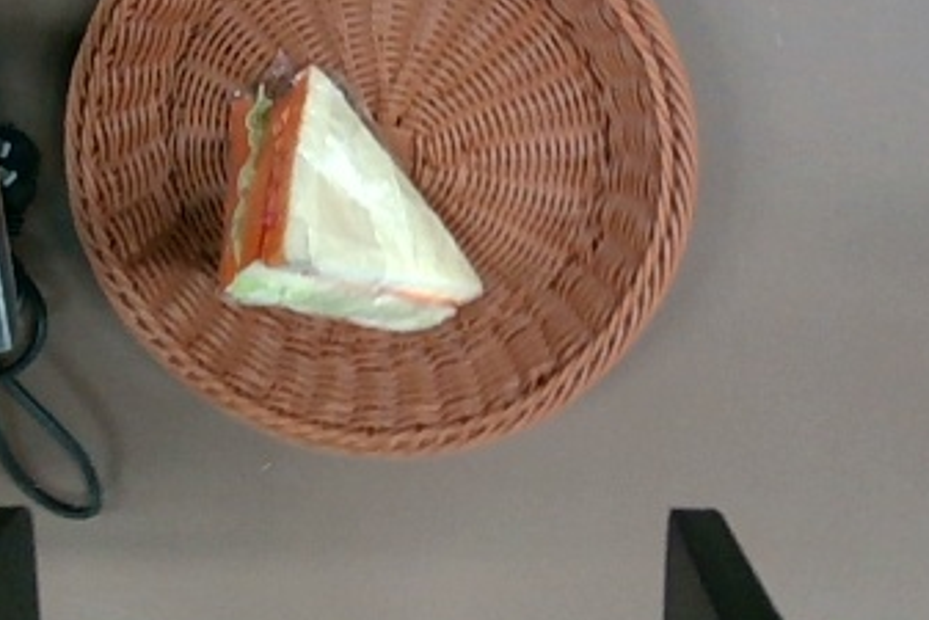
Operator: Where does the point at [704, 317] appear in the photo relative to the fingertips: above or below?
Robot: Above
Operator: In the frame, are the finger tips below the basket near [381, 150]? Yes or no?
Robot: Yes
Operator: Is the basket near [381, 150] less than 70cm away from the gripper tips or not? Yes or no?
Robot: Yes
